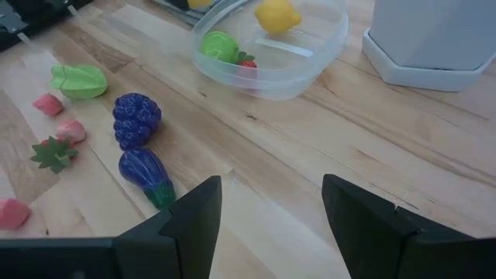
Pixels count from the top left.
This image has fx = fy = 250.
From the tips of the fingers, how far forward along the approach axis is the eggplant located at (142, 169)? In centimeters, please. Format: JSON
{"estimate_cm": 11.2}
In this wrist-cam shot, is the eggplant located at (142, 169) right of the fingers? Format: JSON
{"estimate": false}
